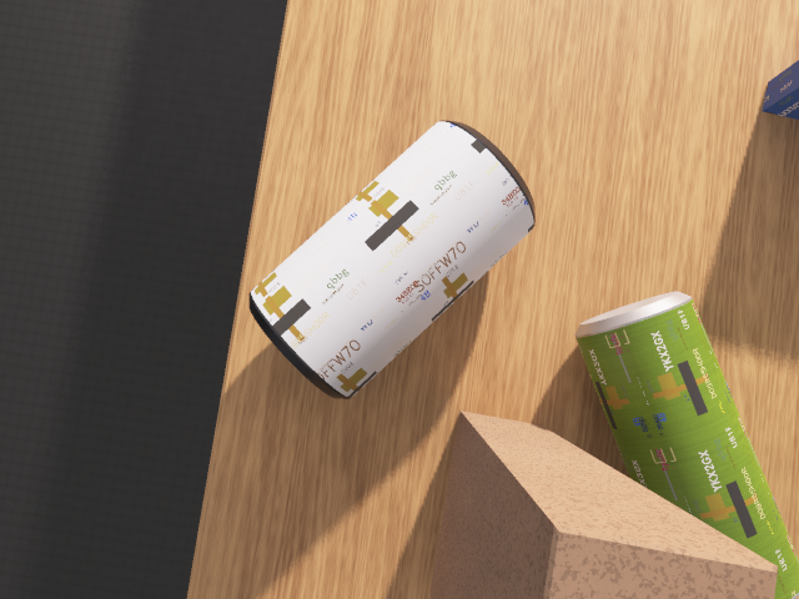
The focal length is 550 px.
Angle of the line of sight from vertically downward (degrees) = 5
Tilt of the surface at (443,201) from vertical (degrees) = 89
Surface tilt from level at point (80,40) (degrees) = 0
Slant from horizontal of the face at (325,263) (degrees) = 25
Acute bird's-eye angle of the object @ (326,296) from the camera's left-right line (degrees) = 43
